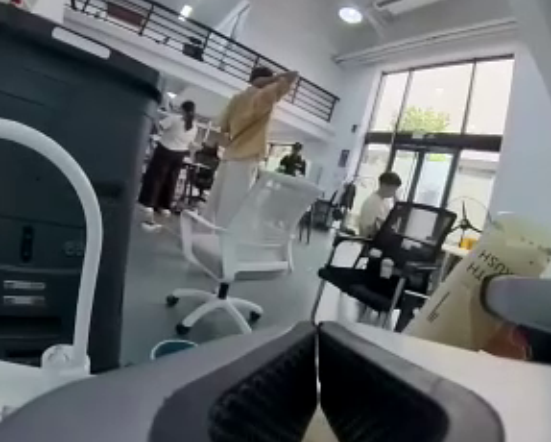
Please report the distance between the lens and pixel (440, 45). About 163.1 in
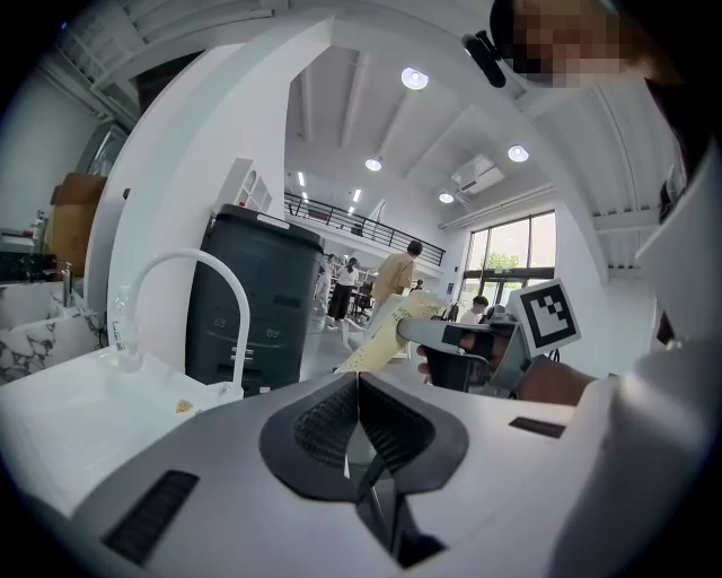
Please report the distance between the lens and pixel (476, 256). About 190.2 in
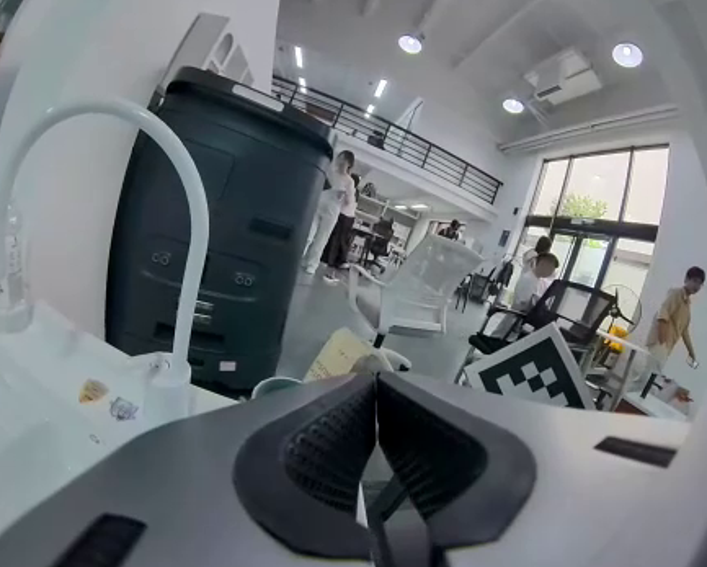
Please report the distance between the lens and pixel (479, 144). About 194.3 in
